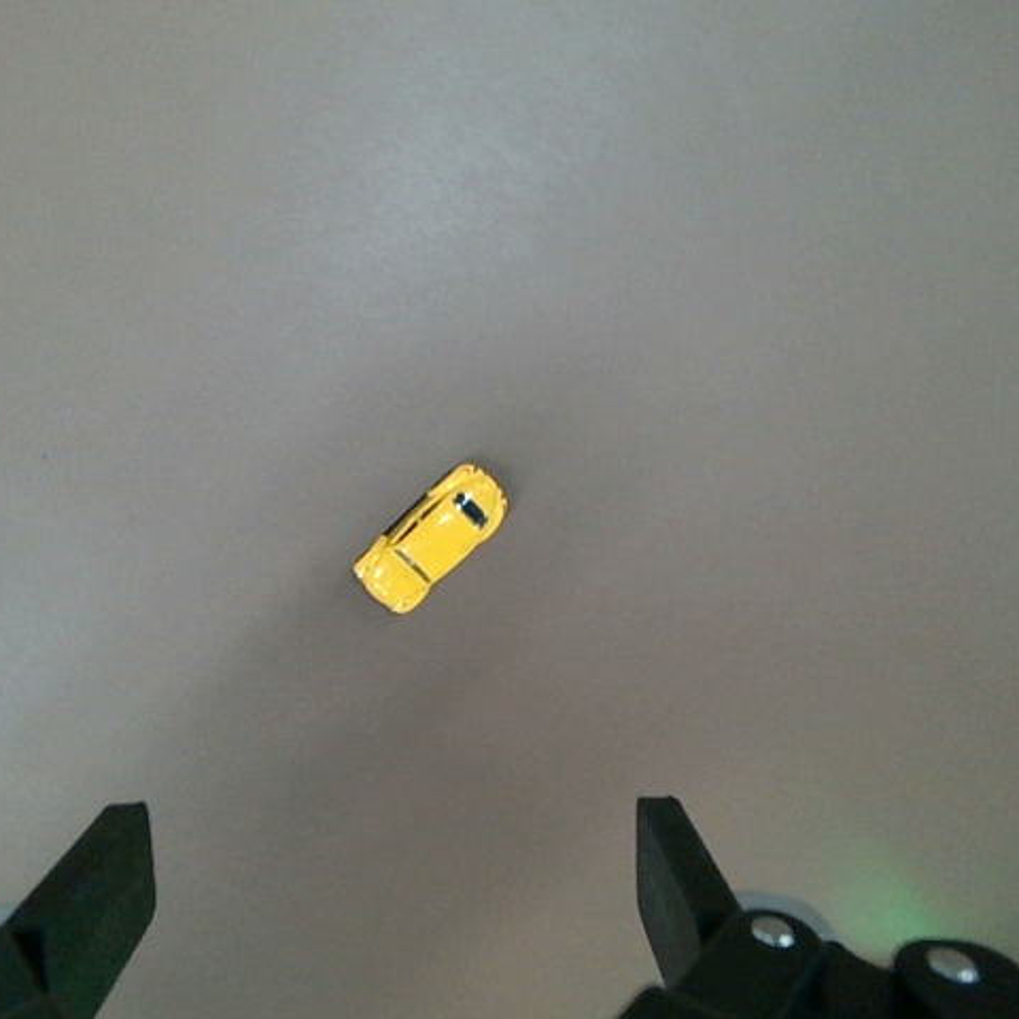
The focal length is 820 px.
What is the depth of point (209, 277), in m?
0.495
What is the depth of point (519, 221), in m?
0.494
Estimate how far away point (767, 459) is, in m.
0.535
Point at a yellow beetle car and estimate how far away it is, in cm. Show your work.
Position in the image: (459, 510)
Opposite edges: (373, 596), (492, 480)
Apparent size = √((492 - 373)² + (596 - 480)²) = 166 px
True size ≈ 10.5 cm
Depth = focal length × true size / apparent size = 820 × 10.5 / 166 = 51.9 cm
